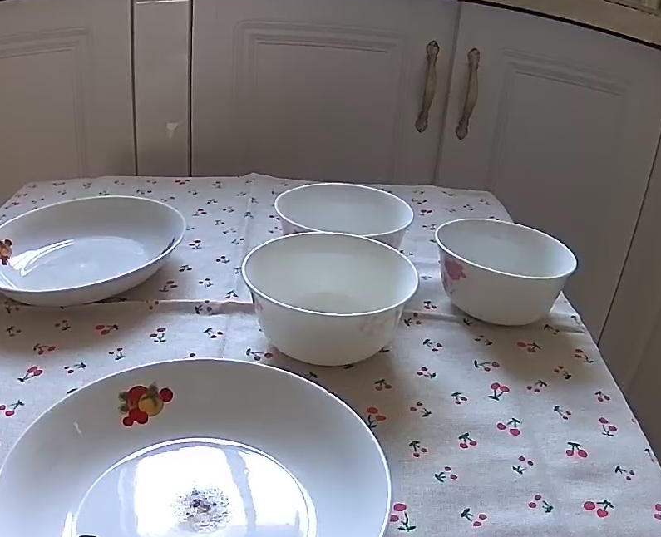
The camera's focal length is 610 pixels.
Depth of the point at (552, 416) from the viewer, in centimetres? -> About 35.3 centimeters.
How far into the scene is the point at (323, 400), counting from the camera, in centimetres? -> 30.6 centimeters, roughly.
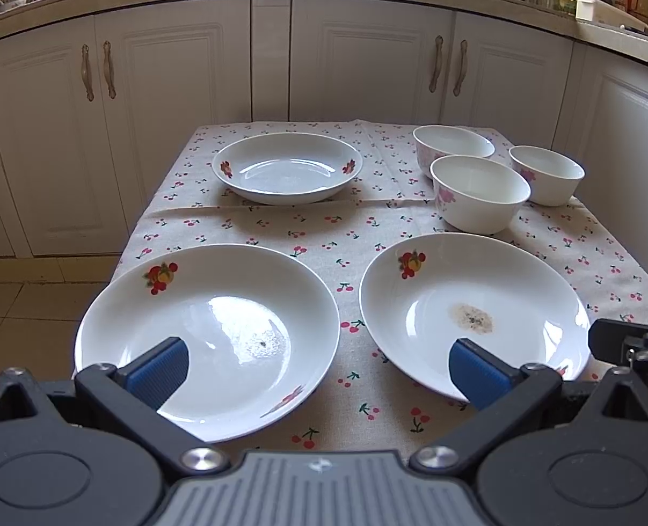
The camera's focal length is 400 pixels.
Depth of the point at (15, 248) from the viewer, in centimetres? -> About 98.5 centimeters.
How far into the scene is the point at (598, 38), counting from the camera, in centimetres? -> 65.8 centimeters, roughly.
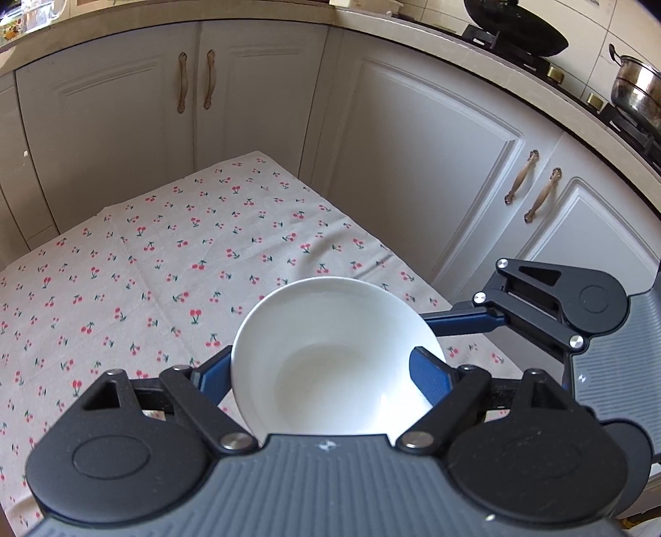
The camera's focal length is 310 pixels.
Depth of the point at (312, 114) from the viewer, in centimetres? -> About 83.0 centimeters.
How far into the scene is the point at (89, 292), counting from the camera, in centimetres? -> 26.7 centimeters, roughly.
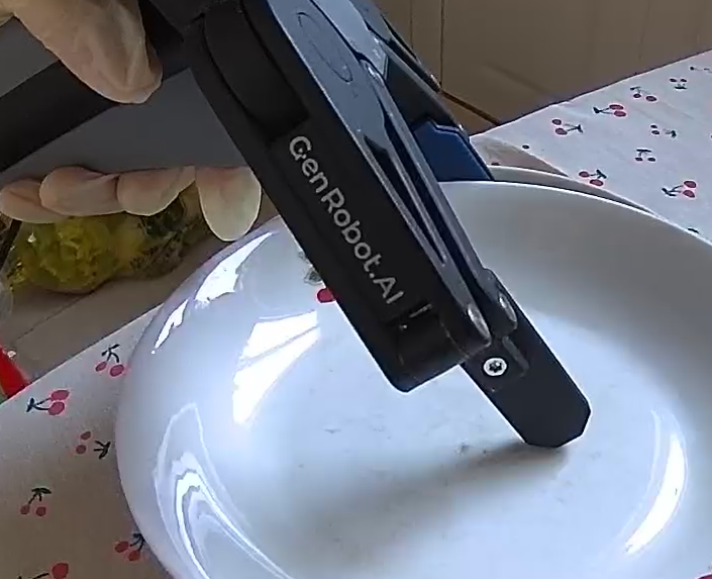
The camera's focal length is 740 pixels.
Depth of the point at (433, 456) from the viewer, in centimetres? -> About 15.7 centimeters.
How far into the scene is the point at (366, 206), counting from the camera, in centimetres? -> 12.6 centimeters, roughly.
